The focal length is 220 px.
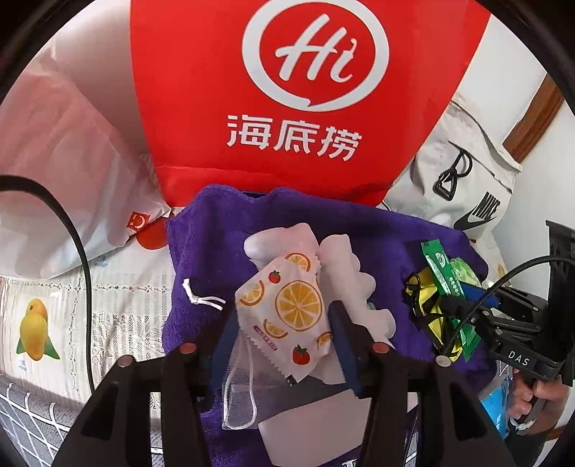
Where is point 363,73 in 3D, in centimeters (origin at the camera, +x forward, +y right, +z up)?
(9.6, 4.9, 10.7)

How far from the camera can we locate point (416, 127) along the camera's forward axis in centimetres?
13.1

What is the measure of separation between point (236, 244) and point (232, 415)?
0.417 feet

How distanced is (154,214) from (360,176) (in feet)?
0.631

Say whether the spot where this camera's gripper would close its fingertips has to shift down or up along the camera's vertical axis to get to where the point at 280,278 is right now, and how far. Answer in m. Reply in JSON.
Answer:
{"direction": "up", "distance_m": 0.020}

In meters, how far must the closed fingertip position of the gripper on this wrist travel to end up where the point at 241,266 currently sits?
0.057

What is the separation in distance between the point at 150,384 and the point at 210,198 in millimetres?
138

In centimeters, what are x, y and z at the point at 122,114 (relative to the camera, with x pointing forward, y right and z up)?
(15.4, -17.2, 14.4)

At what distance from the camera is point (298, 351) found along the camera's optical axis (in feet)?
0.340

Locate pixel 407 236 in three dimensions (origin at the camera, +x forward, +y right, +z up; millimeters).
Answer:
(221, 139, 15)

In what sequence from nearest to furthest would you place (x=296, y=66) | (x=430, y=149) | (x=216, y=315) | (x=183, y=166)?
(x=296, y=66) < (x=216, y=315) < (x=183, y=166) < (x=430, y=149)

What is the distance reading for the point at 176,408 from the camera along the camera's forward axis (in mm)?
47

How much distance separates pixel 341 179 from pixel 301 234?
0.070 m

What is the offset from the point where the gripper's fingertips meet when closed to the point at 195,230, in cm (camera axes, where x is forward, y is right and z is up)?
(2.2, -6.5, 4.9)

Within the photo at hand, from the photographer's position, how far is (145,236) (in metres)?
0.175

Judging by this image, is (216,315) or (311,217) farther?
(311,217)

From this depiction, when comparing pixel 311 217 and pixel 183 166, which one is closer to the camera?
pixel 183 166

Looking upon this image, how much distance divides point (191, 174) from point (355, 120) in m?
0.134

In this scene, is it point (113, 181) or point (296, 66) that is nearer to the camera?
point (296, 66)

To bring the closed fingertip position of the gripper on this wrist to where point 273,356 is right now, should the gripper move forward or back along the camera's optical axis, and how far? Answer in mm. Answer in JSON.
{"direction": "back", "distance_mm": 26}

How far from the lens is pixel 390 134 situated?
13.9 centimetres

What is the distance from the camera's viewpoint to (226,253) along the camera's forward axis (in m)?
0.169

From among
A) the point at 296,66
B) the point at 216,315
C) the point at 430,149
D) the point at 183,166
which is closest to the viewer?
the point at 296,66

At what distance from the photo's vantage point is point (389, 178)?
0.183 metres

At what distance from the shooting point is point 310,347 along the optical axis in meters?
0.104

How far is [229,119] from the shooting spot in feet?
0.407

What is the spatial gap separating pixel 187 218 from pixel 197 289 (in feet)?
0.205
